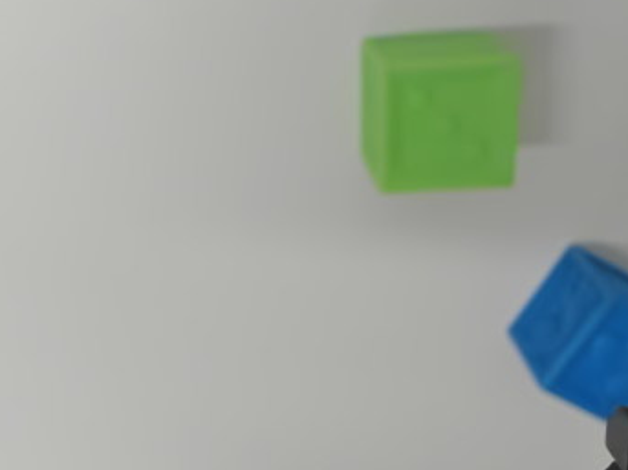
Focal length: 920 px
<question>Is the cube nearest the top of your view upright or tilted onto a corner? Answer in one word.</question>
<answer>Upright</answer>
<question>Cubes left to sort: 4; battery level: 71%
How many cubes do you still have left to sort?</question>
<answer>I have 4 cubes left to sort.</answer>
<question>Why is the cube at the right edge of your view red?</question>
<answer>The cube at the right edge is blue, not red.</answer>
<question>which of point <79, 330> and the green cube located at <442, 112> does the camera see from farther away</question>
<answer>point <79, 330></answer>
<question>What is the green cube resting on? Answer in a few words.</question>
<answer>On a plain, light grey surface.</answer>
